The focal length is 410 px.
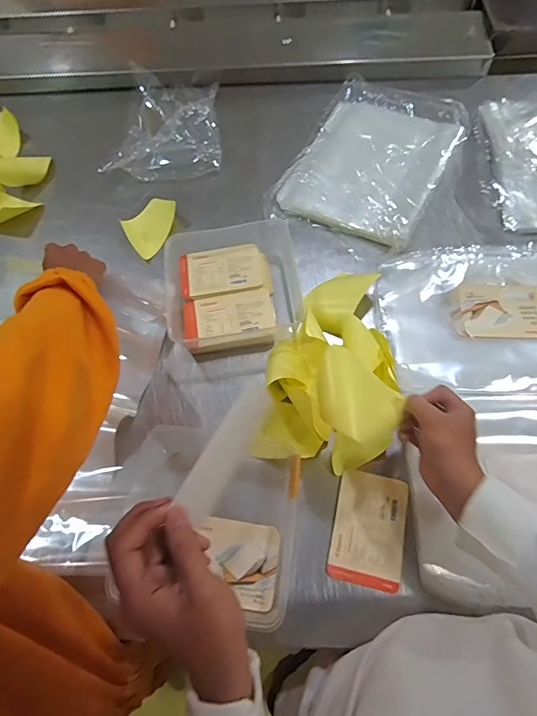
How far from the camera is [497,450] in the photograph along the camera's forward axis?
51.9cm

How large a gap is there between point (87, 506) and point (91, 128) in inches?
31.96

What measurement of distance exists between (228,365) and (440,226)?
1.454ft

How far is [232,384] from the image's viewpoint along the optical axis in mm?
598

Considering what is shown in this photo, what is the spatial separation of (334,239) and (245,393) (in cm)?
31.3

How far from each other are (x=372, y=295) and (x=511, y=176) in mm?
338

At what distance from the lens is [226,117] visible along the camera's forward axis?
2.785 feet

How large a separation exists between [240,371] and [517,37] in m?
0.92

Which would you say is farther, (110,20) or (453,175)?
(110,20)

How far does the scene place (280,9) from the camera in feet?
3.23

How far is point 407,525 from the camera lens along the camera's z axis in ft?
1.65

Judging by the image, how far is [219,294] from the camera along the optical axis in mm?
644

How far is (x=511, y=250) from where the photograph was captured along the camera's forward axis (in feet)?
2.12

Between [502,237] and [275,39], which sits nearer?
[502,237]

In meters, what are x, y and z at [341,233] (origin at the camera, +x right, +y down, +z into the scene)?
(0.124, -0.213, 0.698)

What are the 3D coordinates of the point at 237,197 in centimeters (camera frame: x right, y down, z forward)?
(-5.7, -29.5, 74.8)

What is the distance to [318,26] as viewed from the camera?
0.95 m

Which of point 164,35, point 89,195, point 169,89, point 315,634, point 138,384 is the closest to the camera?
point 315,634

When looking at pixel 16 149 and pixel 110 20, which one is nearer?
pixel 16 149

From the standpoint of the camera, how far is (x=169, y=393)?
60.6 centimetres

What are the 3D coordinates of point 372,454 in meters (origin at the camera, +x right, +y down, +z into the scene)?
(0.138, 0.128, 0.538)

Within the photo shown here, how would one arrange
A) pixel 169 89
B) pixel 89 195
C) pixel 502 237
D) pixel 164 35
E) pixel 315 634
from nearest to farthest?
pixel 315 634 → pixel 502 237 → pixel 89 195 → pixel 169 89 → pixel 164 35

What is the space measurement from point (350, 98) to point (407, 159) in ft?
0.74
